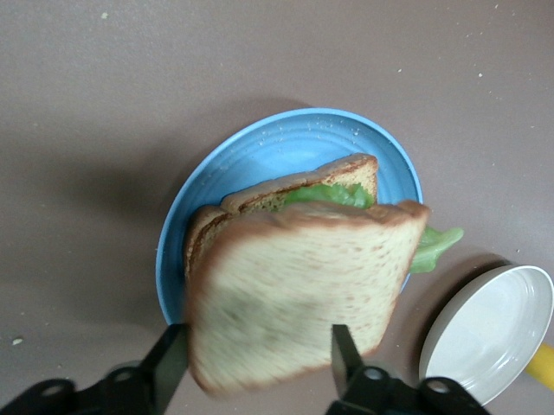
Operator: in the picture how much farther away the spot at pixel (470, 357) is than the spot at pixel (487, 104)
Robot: 127 mm behind.
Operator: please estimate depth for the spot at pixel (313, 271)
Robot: Estimated at 158 mm.
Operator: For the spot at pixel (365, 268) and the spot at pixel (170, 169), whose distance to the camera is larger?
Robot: The farther one is the spot at pixel (170, 169).
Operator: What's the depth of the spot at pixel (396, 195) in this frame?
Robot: Somewhere near 260 mm.
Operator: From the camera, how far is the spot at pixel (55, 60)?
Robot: 164 mm or so.
